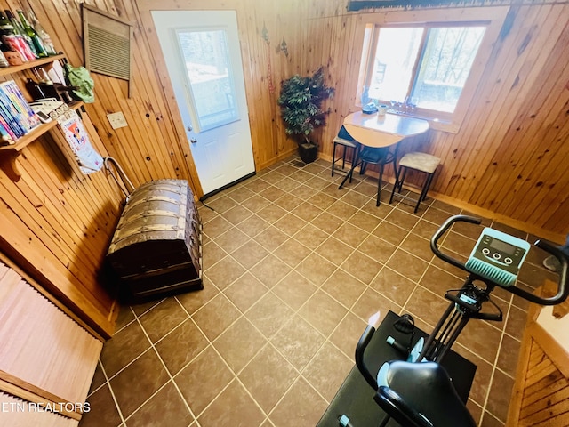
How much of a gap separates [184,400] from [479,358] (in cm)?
203

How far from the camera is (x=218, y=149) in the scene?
3266mm

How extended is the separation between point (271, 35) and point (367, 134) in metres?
1.83

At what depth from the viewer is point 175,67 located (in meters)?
2.52

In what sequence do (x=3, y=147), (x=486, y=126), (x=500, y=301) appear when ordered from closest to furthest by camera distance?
(x=3, y=147) < (x=500, y=301) < (x=486, y=126)

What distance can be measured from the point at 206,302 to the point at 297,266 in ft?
2.93

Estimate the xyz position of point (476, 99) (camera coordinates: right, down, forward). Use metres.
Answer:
(1.98, -1.17, 2.48)

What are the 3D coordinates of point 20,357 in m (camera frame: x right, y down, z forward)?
(-1.30, 0.71, 1.19)

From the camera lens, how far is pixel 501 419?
56.7 inches

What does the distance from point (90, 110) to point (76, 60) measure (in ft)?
1.26

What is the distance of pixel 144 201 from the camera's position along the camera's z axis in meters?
2.06

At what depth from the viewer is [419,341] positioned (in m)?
1.49

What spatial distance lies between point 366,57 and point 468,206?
7.48ft

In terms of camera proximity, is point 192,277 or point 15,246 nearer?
point 15,246

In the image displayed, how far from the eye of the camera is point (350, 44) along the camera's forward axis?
3100mm

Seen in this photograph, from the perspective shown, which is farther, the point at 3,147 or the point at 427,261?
the point at 427,261

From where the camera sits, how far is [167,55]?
2426 mm

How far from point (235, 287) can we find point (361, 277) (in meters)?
1.18

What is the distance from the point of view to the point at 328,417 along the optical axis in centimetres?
132

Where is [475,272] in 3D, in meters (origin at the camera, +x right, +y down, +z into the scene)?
(0.75, 0.23, 0.95)

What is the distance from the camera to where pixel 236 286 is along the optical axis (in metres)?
2.23

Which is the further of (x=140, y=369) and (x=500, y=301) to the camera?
(x=500, y=301)

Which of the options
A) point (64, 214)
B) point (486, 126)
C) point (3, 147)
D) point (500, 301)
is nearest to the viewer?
point (3, 147)
